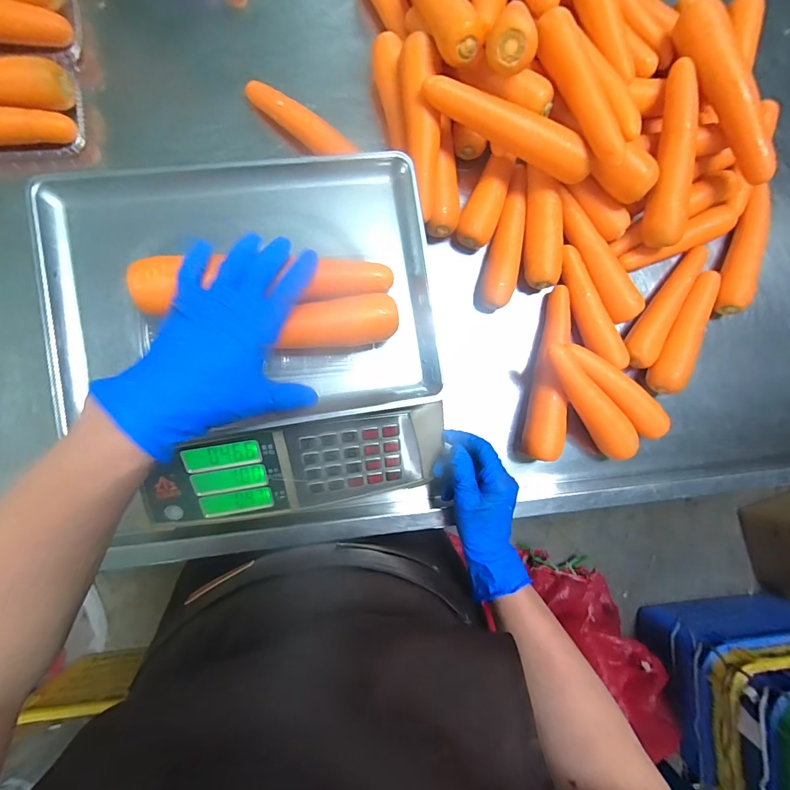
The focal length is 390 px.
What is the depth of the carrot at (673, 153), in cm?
48.8
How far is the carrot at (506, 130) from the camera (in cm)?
43.3
